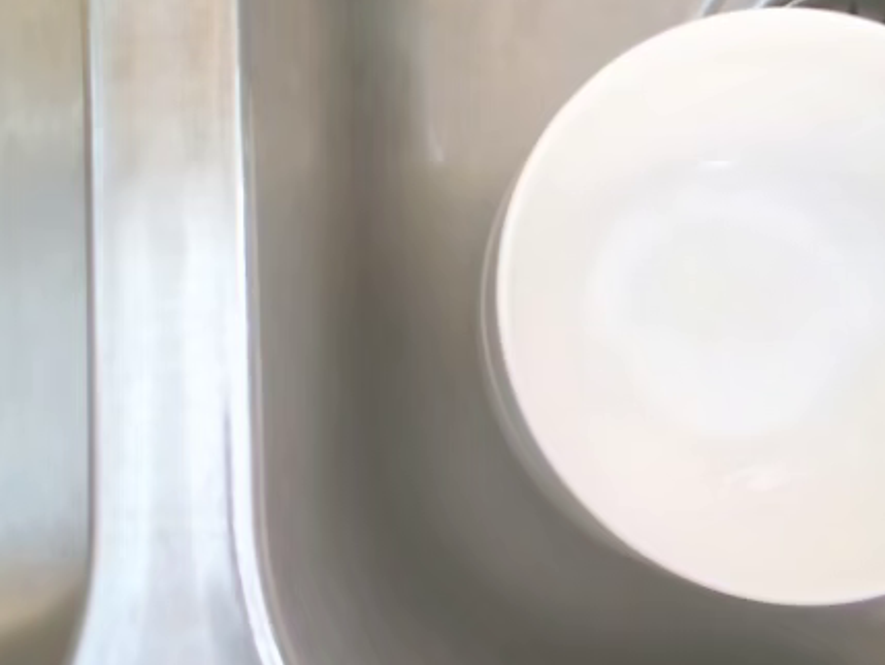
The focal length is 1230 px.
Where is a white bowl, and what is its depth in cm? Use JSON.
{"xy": [784, 302], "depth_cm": 33.7}
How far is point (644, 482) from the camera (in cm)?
32.5
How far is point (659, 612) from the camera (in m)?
0.40
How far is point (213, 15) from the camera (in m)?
0.23
